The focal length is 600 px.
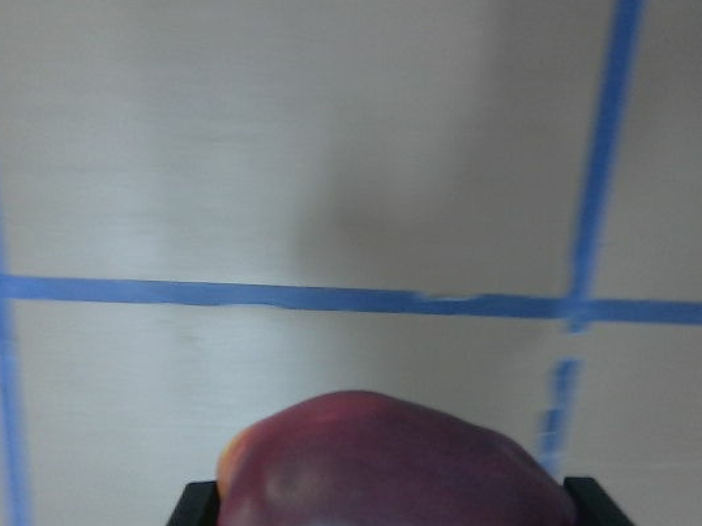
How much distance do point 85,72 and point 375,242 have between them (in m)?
0.13

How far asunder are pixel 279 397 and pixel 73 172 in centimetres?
12.6

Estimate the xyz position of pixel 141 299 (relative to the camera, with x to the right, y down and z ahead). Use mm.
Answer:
(-88, 15, 253)

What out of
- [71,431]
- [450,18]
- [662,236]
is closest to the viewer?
[450,18]

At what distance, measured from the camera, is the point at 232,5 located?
22.1 centimetres

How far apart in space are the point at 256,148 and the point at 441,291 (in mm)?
94

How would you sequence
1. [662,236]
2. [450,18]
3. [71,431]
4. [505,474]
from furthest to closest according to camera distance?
[71,431], [662,236], [450,18], [505,474]

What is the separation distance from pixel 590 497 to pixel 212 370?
0.17 meters

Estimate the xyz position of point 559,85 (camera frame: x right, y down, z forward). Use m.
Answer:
(0.077, -0.066, 0.227)

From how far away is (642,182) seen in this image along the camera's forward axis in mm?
237

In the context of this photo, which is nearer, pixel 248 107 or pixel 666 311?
pixel 248 107

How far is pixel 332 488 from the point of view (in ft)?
0.46

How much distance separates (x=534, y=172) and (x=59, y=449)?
9.47 inches

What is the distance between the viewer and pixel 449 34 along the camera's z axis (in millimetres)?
223

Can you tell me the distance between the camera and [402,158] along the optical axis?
23.5 cm

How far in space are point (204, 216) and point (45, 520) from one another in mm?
173

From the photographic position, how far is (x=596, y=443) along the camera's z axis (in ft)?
0.88

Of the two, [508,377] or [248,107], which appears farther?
[508,377]

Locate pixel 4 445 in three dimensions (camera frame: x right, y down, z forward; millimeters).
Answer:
(-160, 84, 273)

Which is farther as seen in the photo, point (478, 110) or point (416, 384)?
point (416, 384)

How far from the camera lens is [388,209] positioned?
24.1cm

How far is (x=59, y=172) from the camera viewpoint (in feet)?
0.78

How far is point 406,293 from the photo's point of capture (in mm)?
250
